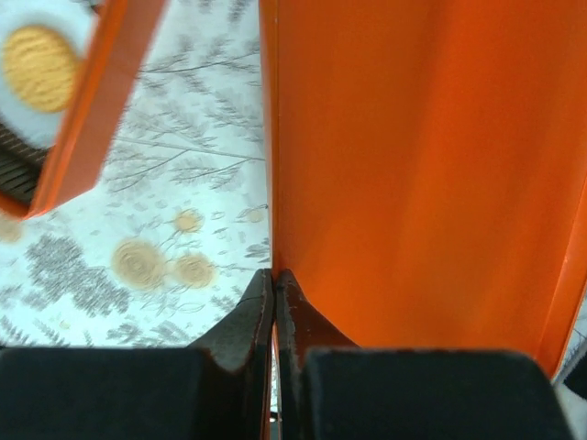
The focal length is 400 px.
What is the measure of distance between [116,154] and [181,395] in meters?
0.257

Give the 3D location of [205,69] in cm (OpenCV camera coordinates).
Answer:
(-5.2, -9.0, 23.4)

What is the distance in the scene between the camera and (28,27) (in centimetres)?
22.5

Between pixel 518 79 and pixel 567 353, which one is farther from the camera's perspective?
pixel 567 353

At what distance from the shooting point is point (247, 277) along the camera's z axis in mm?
283

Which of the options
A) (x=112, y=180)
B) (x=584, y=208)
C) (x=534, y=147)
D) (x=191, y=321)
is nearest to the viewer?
(x=534, y=147)

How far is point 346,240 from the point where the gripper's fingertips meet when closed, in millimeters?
42

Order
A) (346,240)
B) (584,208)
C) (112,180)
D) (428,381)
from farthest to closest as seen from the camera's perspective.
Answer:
(112,180), (584,208), (346,240), (428,381)

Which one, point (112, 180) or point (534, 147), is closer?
point (534, 147)

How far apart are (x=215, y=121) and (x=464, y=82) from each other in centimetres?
14.1

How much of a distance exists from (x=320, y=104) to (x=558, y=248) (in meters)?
0.162

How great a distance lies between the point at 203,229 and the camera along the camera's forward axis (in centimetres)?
27.2

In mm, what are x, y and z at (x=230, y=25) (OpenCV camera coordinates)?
(-36, -111, 224)

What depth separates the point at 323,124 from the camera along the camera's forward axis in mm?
161

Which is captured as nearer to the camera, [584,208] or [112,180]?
[584,208]

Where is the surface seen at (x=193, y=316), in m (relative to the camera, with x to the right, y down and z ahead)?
(-0.076, 0.074, 0.299)

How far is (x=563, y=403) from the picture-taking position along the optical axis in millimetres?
287

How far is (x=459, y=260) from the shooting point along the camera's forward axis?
203 mm

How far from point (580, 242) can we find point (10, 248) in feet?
1.248

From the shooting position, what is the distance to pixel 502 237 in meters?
0.207

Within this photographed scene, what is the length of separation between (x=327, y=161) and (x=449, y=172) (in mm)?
63

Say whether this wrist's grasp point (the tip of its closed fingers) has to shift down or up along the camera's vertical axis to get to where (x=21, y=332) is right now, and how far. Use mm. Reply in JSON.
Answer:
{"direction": "down", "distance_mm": 74}

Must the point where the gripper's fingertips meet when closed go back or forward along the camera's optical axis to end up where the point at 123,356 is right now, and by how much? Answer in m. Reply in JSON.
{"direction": "back", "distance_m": 0.116}

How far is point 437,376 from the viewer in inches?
1.29

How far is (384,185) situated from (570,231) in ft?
0.398

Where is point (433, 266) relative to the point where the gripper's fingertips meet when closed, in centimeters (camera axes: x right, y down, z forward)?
(7.6, 0.3, 4.9)

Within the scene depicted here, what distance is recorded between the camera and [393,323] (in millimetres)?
199
